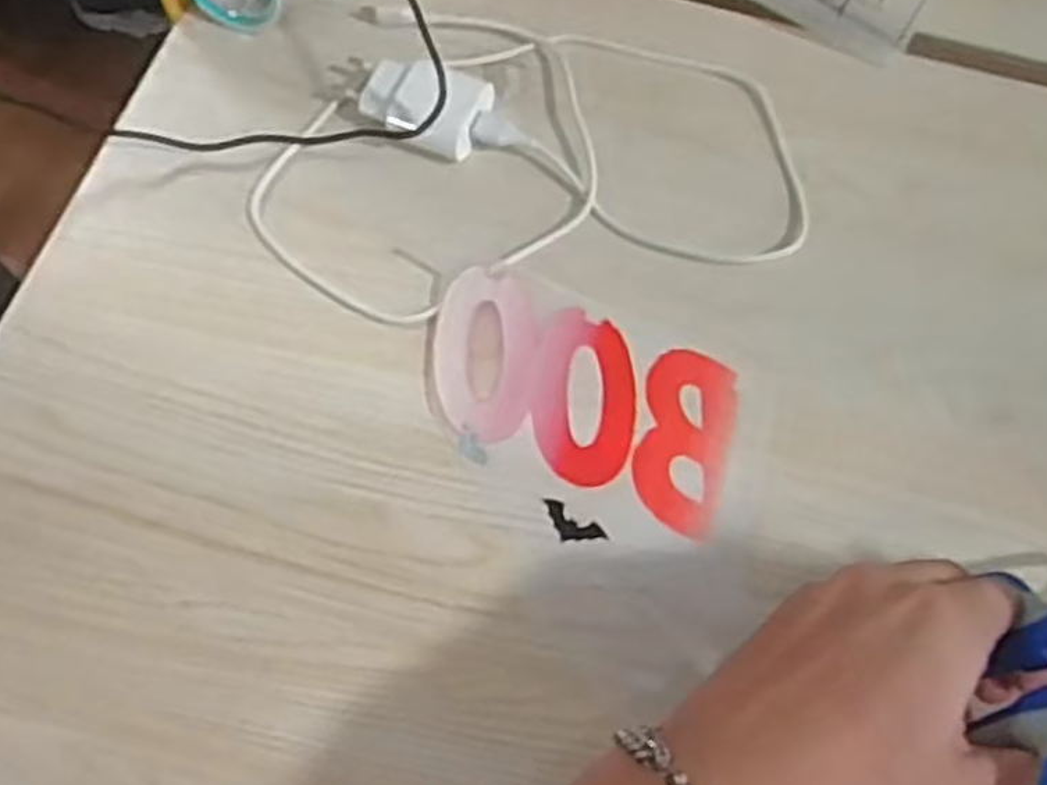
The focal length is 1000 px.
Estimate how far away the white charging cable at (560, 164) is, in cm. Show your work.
Edge pixels: (243, 210), (780, 115)
Real span ≈ 26.6 cm
Apparent span = √((780 − 243)² + (210 − 115)²) = 545 px
Distance = focal length × real span / apparent span = 1000 × 26.6 / 545 = 48.8 cm
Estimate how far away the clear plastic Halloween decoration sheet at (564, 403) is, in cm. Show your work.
Edge pixels: (428, 339), (729, 460)
Real span ≈ 14.4 cm
Apparent span = √((729 − 428)² + (460 − 339)²) = 324 px
Distance = focal length × real span / apparent span = 1000 × 14.4 / 324 = 44.4 cm
